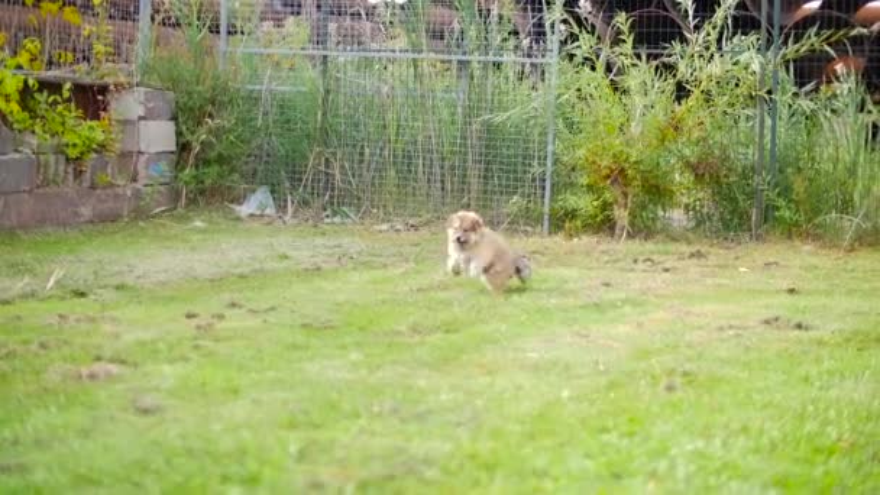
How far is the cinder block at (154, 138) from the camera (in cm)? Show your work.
Endpoints: (137, 136), (176, 136)
Real size ~ 33.0 cm
Size in the image = 176 - 137 = 39 px
Focal length ~ 1360 px
Distance from the camera = focal length * real size / size in the image = 1360 * 33.0 / 39 = 1150.8 cm
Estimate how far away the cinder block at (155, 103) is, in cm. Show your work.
Endpoints: (139, 103), (174, 103)
Real size ~ 30.5 cm
Size in the image = 174 - 139 = 35 px
Distance from the camera = focal length * real size / size in the image = 1360 * 30.5 / 35 = 1185.1 cm
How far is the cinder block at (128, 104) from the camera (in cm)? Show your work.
Endpoints: (110, 108), (143, 108)
Real size ~ 27.5 cm
Size in the image = 143 - 110 = 33 px
Distance from the camera = focal length * real size / size in the image = 1360 * 27.5 / 33 = 1133.3 cm
